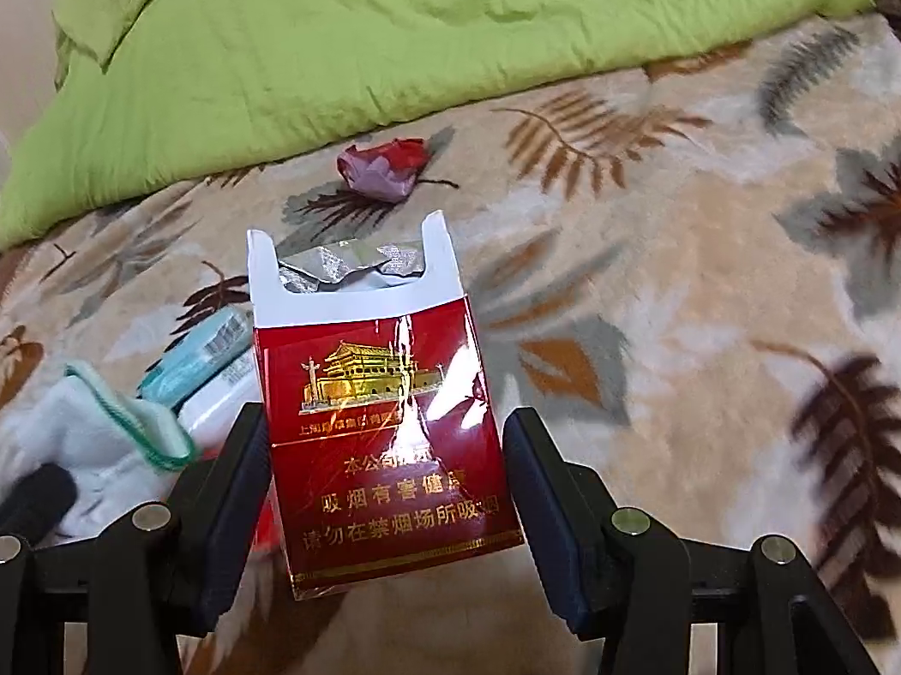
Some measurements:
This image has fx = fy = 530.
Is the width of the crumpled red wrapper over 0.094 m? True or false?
False.
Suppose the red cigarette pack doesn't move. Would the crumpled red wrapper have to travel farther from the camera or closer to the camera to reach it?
Closer.
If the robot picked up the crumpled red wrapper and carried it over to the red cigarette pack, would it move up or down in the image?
Down.
